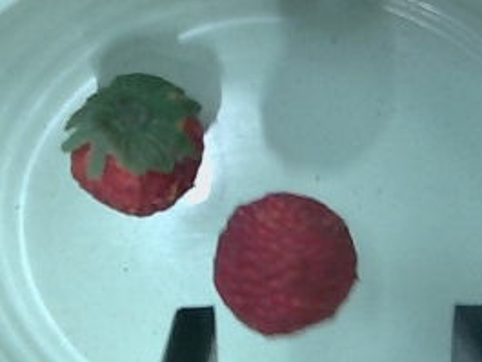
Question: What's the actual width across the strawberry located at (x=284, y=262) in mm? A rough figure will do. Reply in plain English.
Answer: 33mm wide.

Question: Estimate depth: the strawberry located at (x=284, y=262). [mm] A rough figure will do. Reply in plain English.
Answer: Maybe 189mm.

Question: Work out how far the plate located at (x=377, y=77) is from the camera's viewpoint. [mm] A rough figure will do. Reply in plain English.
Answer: It's roughly 197mm from the lens.

